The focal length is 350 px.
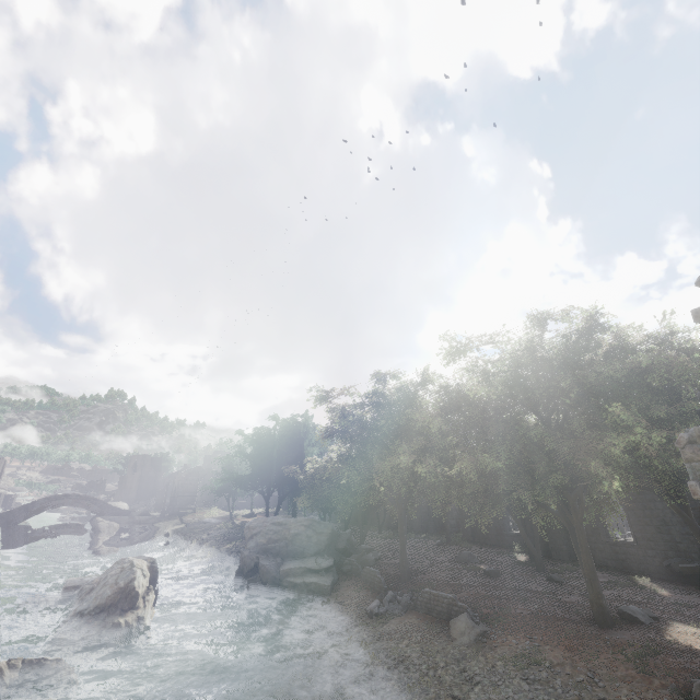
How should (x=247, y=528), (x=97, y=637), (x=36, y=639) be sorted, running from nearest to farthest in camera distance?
1. (x=97, y=637)
2. (x=36, y=639)
3. (x=247, y=528)

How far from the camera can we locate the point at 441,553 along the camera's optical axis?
85.6ft

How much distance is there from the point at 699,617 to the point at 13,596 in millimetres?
37896

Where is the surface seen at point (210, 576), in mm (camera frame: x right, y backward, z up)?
(-10216, -25641, -16626)

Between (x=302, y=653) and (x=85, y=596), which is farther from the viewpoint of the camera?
(x=85, y=596)

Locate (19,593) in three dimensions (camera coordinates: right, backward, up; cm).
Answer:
(-2281, -2412, -1677)

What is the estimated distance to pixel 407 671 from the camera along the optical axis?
39.3 ft

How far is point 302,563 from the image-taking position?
73.6 feet

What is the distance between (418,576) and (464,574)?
2.57m

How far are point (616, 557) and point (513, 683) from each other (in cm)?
1689

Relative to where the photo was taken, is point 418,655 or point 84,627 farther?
point 84,627

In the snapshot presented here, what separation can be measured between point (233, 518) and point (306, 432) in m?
20.0

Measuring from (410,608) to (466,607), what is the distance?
3.33m

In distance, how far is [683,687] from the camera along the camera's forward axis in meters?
9.29

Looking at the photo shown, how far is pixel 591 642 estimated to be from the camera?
1153 centimetres

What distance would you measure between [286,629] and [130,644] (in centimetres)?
678

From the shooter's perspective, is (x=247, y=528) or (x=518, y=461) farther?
(x=247, y=528)

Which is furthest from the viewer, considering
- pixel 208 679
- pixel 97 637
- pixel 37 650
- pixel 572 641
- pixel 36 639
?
pixel 36 639

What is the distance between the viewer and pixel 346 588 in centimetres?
2008

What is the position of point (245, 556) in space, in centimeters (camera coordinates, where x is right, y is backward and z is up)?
(-704, -2359, -1390)

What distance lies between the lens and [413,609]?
634 inches

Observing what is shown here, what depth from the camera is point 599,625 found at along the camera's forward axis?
12.6 meters

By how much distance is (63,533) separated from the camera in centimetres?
4912
